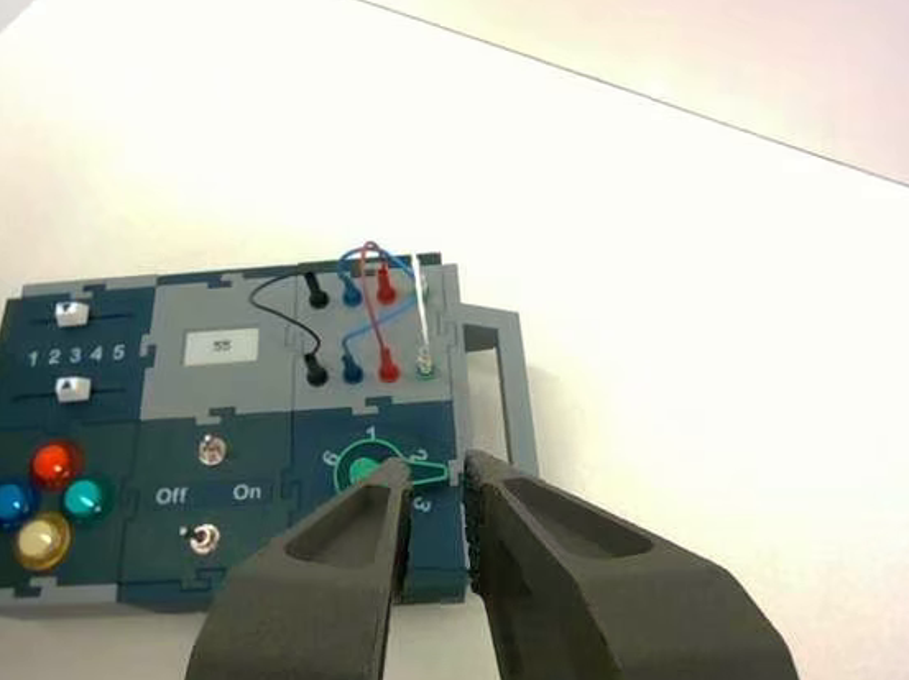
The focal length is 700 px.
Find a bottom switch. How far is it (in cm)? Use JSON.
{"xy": [201, 537], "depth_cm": 40.2}
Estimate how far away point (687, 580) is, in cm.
8.1
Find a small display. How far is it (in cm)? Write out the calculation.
Pixel: (232, 349)
Edges: (184, 347), (257, 347)
Size in the image = 257 − 184 = 73 px
Physical size ≈ 4.9 cm
Distance = focal length × physical size ÷ size in the image = 700 × 4.9 ÷ 73 = 47.0 cm
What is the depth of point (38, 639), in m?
0.475
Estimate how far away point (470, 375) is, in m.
0.523
